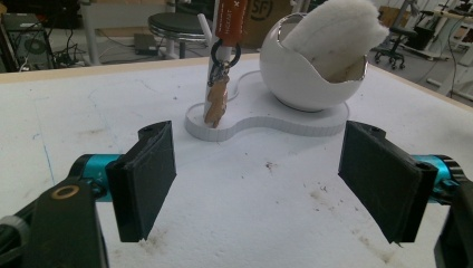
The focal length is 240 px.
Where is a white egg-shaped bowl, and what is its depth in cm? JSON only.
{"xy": [303, 72], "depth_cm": 26.4}
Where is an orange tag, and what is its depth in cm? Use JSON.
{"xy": [232, 17], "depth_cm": 18.7}
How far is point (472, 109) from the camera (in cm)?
50.0
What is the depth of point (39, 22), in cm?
125.5
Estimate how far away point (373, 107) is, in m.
0.421
